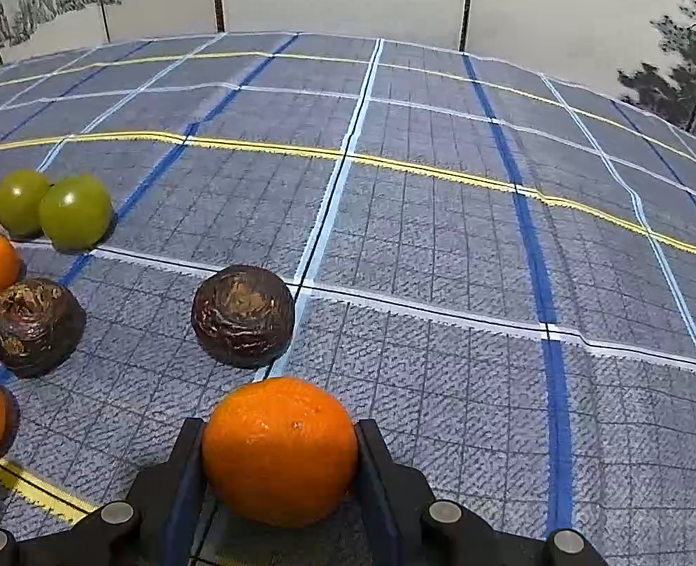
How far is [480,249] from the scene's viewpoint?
0.197 metres

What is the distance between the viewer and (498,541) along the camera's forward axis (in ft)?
0.219

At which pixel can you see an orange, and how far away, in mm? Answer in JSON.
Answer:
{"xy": [279, 448], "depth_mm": 91}

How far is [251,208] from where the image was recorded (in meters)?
0.207

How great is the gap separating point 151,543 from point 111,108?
14.02 inches

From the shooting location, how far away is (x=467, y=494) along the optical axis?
0.117m

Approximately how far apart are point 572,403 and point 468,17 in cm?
80.6

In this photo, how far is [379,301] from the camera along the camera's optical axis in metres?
0.169

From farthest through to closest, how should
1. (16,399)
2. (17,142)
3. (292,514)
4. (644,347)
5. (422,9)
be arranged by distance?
(422,9), (17,142), (644,347), (16,399), (292,514)

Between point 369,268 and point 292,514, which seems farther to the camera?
point 369,268

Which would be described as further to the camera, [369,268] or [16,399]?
[369,268]

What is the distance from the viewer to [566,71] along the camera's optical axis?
68.9 cm

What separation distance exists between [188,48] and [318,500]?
521 millimetres

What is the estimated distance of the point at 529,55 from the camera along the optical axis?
70.4cm

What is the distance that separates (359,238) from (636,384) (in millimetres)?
140

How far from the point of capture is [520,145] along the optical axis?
0.952 feet

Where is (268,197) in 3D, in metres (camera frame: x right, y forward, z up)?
(-0.039, 0.214, 0.044)

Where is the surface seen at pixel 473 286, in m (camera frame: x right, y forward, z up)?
(0.054, 0.179, -0.001)
